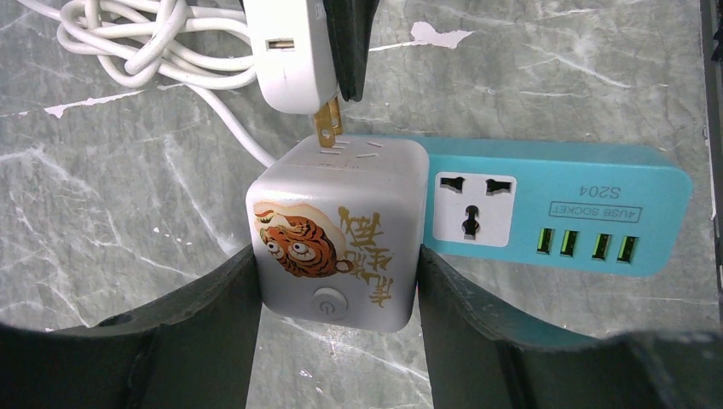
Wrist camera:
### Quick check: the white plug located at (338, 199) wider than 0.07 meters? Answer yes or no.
no

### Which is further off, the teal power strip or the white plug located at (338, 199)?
the teal power strip

